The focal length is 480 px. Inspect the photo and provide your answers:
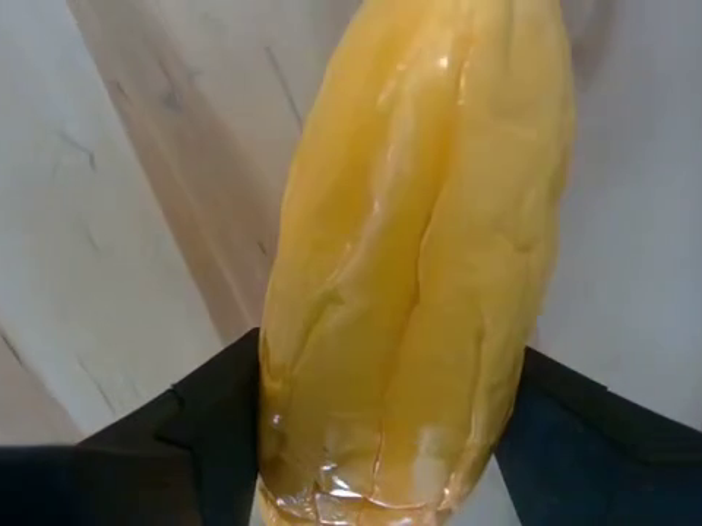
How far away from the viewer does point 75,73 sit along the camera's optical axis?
96 millimetres

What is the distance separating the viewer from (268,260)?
12.1 cm

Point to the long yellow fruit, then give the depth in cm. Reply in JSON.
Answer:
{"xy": [421, 250], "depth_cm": 6.4}

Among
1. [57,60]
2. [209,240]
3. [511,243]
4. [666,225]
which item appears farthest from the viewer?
[666,225]

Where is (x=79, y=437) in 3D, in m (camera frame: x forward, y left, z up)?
(0.123, 0.073, -0.047)

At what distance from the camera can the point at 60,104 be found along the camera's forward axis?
0.10 metres

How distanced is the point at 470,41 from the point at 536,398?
0.06m

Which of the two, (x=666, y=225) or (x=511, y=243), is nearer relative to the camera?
(x=511, y=243)

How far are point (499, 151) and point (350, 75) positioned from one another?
0.078 ft

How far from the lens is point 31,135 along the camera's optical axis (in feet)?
0.32

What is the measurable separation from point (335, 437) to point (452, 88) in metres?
0.05

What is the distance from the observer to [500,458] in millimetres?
91

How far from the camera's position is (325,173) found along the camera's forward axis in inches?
2.62

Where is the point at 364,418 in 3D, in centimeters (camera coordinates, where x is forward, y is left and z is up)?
(7.0, -0.2, -2.3)

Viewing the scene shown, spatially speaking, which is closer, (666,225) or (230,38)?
(230,38)

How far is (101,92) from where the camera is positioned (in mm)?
98

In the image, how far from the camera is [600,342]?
0.531ft

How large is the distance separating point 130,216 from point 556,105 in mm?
91
